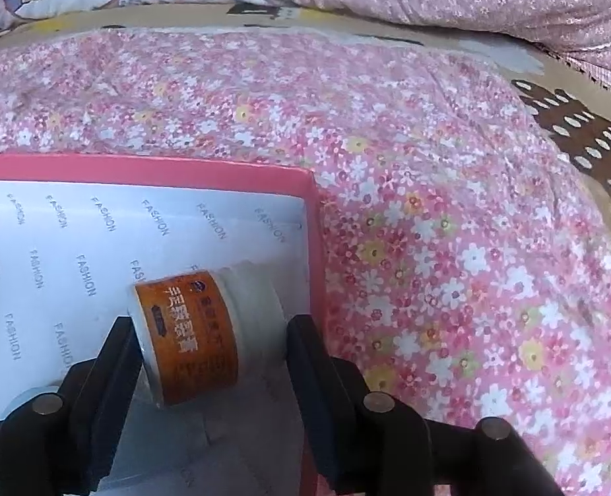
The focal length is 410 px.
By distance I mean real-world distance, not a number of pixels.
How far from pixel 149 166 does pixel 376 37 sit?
41.1 cm

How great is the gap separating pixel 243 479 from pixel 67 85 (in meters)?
0.329

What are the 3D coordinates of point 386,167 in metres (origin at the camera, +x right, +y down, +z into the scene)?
(0.042, -0.039, 0.198)

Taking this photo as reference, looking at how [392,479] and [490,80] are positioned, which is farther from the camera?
[490,80]

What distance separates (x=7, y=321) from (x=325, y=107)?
25.3 centimetres

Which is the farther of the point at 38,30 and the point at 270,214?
the point at 38,30

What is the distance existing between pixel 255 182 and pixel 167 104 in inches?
6.09

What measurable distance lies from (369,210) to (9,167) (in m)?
0.182

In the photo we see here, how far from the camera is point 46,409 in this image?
0.065m

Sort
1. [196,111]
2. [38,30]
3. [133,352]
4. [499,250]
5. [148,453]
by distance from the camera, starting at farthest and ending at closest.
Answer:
1. [38,30]
2. [196,111]
3. [499,250]
4. [148,453]
5. [133,352]

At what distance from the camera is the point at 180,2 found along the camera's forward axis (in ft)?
1.790

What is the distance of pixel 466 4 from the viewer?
0.440 m

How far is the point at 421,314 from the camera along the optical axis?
0.163 meters

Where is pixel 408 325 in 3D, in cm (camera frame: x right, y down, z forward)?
(4.3, 3.2, 16.3)

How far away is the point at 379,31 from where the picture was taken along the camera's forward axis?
1.636ft

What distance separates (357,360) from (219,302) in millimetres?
74

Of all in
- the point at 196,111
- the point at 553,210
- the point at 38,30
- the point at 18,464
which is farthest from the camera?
the point at 38,30

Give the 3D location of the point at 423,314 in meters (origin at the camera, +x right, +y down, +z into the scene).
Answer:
(0.050, 0.028, 0.163)

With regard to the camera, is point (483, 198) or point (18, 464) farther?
point (483, 198)

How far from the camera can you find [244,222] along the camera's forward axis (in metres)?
0.185

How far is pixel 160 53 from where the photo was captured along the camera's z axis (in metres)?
0.342

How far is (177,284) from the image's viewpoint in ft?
0.345

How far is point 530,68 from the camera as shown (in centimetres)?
48.6
